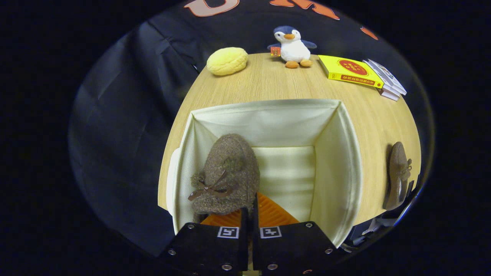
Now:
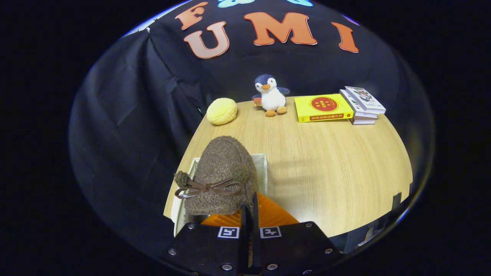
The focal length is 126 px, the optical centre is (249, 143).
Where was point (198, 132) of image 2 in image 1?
[194, 86]
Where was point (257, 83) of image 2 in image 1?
[277, 32]
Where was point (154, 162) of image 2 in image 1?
[142, 133]
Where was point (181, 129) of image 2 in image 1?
[173, 89]
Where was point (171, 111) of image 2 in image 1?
[161, 72]
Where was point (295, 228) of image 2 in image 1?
on the gripper
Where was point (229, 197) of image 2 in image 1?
moved
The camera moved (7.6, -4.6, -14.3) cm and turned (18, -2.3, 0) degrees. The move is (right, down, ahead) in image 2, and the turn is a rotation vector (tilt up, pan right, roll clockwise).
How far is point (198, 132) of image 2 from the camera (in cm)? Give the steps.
Match in image 1: (194, 86)
Lens distortion: too large to triangulate
Depth by eye ≈ 66.5 cm
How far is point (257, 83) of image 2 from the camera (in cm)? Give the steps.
Match in image 1: (277, 32)
Lens distortion: too large to triangulate
Depth by eye ≈ 51.7 cm
